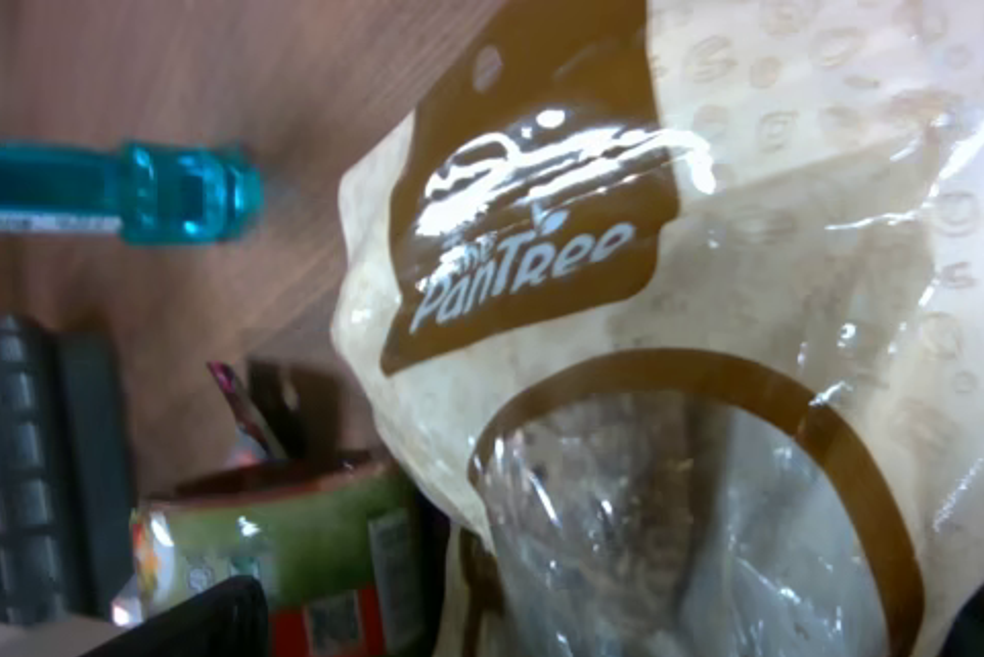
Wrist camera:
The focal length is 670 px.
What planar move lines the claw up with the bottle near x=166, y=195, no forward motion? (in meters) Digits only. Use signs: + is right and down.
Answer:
-0.158, -0.028
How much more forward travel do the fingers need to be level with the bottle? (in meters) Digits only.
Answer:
0.176
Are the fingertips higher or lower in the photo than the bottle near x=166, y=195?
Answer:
lower
